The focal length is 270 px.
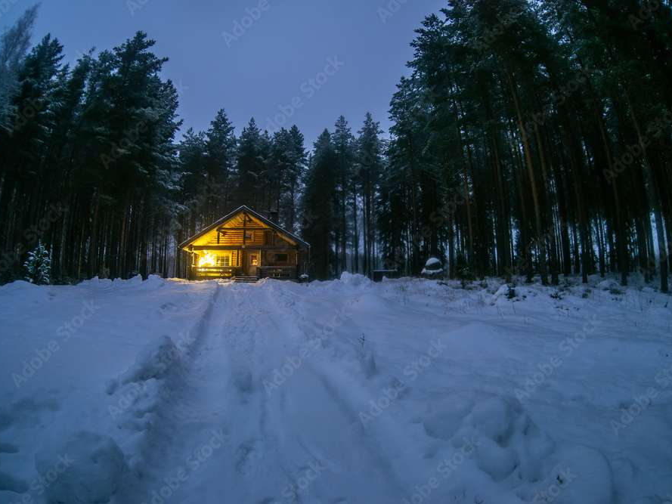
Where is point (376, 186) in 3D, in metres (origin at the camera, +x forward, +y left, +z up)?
(30.99, -4.65, 7.42)

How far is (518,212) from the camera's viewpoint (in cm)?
1892

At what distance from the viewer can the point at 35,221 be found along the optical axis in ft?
68.8

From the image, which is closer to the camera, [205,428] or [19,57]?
[205,428]

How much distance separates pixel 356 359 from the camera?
3553mm

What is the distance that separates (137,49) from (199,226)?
21009 millimetres

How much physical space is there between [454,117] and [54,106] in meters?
26.9

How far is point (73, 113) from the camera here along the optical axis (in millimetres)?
21210

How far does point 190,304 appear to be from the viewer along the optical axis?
7893 mm

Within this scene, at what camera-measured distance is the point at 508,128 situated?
15630 millimetres

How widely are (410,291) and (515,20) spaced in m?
12.1

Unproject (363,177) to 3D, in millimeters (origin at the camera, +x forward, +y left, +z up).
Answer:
(29865, -3153, 8127)

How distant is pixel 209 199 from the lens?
34006 mm

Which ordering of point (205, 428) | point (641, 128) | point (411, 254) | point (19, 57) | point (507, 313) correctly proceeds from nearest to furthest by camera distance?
point (205, 428)
point (507, 313)
point (641, 128)
point (19, 57)
point (411, 254)

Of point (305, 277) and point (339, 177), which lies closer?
point (305, 277)

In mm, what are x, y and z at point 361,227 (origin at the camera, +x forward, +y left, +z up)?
(37474, -3646, 3374)

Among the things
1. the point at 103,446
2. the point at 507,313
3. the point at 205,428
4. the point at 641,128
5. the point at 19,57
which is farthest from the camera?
the point at 19,57

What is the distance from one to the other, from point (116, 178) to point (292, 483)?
22.1m

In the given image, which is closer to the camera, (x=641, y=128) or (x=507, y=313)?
(x=507, y=313)

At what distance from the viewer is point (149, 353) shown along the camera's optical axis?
3.08m

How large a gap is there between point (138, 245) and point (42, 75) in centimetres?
1417

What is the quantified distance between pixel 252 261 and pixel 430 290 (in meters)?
19.4

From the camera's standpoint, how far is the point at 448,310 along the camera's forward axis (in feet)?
23.1
